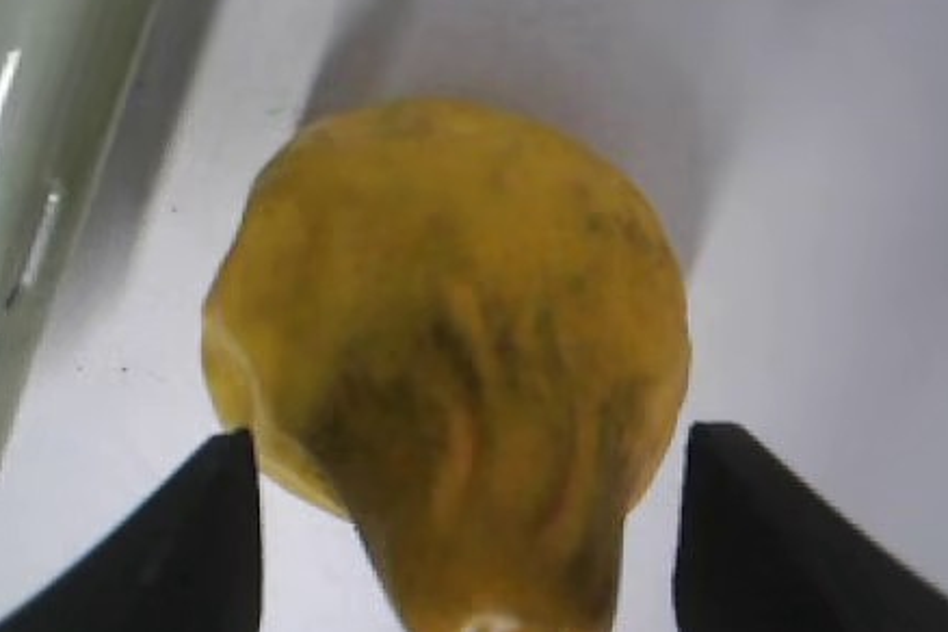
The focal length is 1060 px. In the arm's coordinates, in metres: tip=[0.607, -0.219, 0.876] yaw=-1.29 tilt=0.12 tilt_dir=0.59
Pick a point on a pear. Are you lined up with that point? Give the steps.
Pear: pixel (453, 384)
Spot straight below the gripper: (466, 499)
Error right in the image: about -0.001 m
Error up in the image: about 0.011 m
Image right, in the arm's axes = (cos(yaw), sin(yaw)) = (cos(-1.29), sin(-1.29)) = (0.277, -0.961)
Image up, in the arm's axes = (-sin(yaw), cos(yaw)) = (0.961, 0.277)
Move = error right * image right + error up * image up = -0.001 * (0.277, -0.961) + 0.011 * (0.961, 0.277) = (0.010, 0.004) m
Target = tip + move = (0.607, -0.219) + (0.010, 0.004) = (0.617, -0.215) m
Length of the move = sqrt(0.010^2 + 0.004^2) = 0.011 m
Lined up (within 0.02 m)? 0.011 < 0.02, so yes
